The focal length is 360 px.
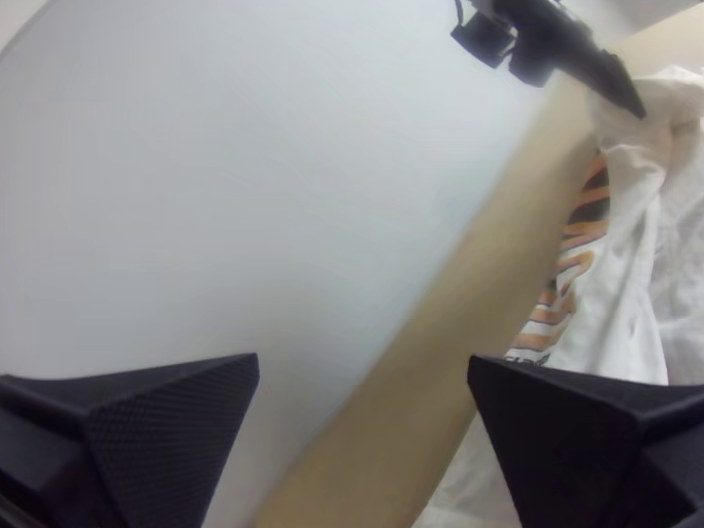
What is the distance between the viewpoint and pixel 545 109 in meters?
0.655

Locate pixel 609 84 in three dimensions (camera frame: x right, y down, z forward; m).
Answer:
(0.250, -0.180, 0.247)

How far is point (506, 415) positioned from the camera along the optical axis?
8.0cm

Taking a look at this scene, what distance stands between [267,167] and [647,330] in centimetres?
62.4

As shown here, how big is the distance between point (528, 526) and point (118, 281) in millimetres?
688

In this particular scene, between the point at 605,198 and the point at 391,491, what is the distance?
381 mm

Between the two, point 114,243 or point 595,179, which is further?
point 114,243

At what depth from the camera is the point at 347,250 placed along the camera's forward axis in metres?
0.667

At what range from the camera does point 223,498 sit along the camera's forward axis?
58.1 cm

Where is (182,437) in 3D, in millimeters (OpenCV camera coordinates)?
(-37, 37, 64)

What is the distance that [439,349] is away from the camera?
431 mm

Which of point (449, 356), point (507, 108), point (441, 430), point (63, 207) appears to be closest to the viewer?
point (441, 430)

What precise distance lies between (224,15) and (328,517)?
3.089 ft

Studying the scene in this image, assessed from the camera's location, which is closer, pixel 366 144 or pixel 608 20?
pixel 366 144

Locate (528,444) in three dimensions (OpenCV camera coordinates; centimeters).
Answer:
(4.1, 4.2, 6.8)

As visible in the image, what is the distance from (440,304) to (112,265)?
0.581 meters

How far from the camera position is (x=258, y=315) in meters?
0.620

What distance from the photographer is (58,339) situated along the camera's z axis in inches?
20.32

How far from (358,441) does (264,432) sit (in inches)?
10.60

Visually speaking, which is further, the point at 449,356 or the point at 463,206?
the point at 463,206

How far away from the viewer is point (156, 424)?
0.057 meters

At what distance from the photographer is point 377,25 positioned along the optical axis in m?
0.710

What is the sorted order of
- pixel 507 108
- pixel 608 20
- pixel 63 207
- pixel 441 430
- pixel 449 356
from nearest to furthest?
1. pixel 441 430
2. pixel 449 356
3. pixel 63 207
4. pixel 507 108
5. pixel 608 20
